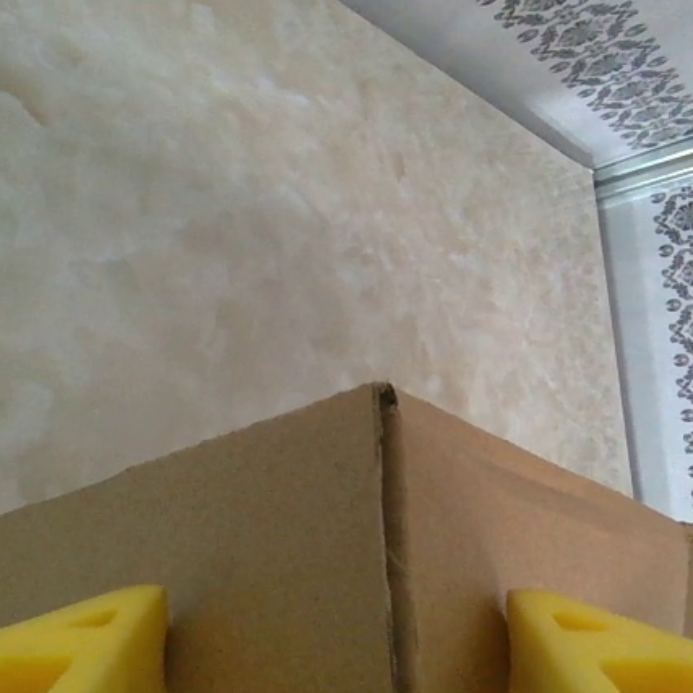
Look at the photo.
Prompt: Looking at this frame, how far are the fingertips from the box seen at (388, 611) in centimetres?
Response: 2.2

